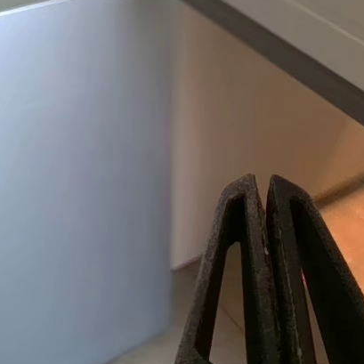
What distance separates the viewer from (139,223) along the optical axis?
3.163 feet

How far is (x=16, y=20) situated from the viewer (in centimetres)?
64.3

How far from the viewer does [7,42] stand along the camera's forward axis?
25.69 inches

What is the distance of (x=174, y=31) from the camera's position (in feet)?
2.542

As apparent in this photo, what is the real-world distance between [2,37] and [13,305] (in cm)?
43.8

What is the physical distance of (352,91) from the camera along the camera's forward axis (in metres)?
0.460

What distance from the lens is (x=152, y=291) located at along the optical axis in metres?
1.111

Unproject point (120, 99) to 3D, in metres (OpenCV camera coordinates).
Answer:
(-0.082, -0.111, 0.789)

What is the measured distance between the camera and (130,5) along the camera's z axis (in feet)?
2.345

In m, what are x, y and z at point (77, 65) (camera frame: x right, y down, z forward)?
(-0.127, -0.142, 0.720)

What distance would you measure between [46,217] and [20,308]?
18.1 cm

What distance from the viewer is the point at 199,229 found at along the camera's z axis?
115.6 centimetres

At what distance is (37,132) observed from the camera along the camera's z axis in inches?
29.26

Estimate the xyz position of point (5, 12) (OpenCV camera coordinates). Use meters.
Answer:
(-0.188, -0.181, 0.633)

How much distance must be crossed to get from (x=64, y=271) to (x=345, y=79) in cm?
60.6
